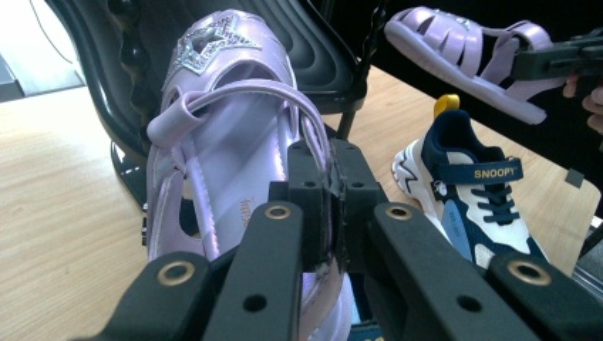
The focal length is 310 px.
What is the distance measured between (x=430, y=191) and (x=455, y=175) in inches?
1.62

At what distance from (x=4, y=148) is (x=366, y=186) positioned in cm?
42.9

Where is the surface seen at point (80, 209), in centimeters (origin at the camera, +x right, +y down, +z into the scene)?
(-21.5, 3.8, 29.8)

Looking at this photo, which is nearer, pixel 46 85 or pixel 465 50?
pixel 465 50

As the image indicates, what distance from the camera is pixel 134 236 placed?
0.939ft

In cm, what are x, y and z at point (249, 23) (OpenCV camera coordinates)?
(-2.5, -7.2, 15.1)

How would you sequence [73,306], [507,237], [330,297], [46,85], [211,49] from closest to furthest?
1. [330,297]
2. [211,49]
3. [73,306]
4. [507,237]
5. [46,85]

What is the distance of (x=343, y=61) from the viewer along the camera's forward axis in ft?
1.223

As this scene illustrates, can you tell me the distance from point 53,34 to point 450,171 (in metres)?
1.931

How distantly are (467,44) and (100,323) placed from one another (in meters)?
0.361

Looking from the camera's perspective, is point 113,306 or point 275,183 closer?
point 275,183

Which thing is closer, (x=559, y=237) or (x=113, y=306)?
(x=113, y=306)

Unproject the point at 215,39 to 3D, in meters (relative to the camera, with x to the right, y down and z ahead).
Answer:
(-0.038, -0.058, 0.136)

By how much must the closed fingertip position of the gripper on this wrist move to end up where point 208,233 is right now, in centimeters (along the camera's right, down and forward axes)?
(-3.9, 2.8, 0.5)

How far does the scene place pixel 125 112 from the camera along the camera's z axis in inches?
8.78

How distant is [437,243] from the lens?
0.214 feet

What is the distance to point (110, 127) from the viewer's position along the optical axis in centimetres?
21.9

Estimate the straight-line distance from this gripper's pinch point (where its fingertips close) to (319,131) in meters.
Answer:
0.032

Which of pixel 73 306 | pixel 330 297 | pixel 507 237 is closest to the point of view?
pixel 330 297

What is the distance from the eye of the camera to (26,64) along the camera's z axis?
1.548 meters

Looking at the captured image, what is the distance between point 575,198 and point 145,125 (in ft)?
1.824

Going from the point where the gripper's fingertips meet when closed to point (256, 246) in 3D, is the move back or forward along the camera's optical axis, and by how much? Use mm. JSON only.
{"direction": "back", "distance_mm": 42}

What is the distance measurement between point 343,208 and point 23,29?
213.6cm

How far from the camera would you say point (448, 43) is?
0.814 feet

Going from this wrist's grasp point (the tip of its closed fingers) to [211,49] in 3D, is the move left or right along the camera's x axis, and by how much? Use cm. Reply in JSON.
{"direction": "left", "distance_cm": 4.3}

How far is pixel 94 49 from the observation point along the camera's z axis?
236 millimetres

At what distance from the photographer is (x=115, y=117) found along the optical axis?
21.9cm
